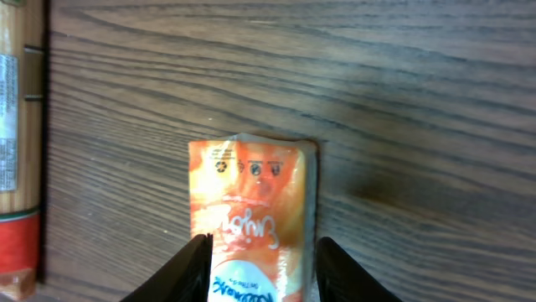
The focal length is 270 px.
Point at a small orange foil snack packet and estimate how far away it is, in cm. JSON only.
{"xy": [252, 171], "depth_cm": 10.6}
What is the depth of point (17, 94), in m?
0.156
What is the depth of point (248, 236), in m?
0.109
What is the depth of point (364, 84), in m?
0.112
